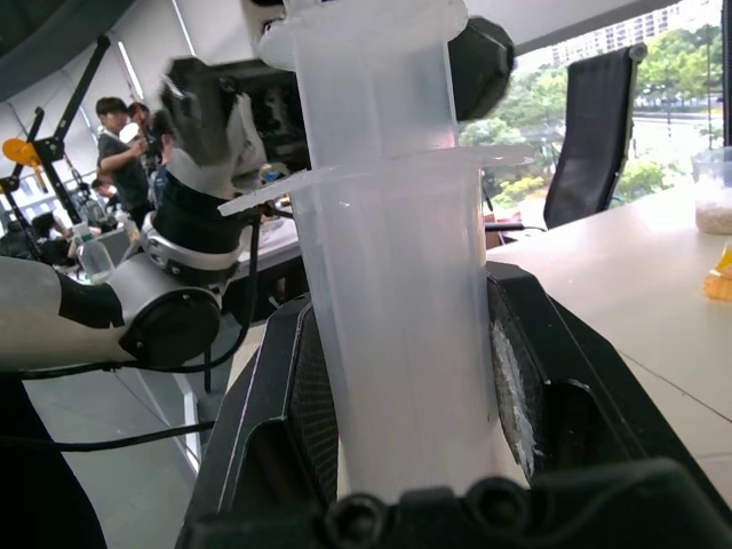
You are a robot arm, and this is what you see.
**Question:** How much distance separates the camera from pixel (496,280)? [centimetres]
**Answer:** about 7.7 cm

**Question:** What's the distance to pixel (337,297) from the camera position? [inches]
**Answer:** about 3.0 in

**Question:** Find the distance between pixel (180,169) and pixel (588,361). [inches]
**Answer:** about 10.2 in

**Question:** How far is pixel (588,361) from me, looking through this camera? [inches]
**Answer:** about 2.5 in

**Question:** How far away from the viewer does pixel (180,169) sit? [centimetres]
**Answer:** about 26.8 cm

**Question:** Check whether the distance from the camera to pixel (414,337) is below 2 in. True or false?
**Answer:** false

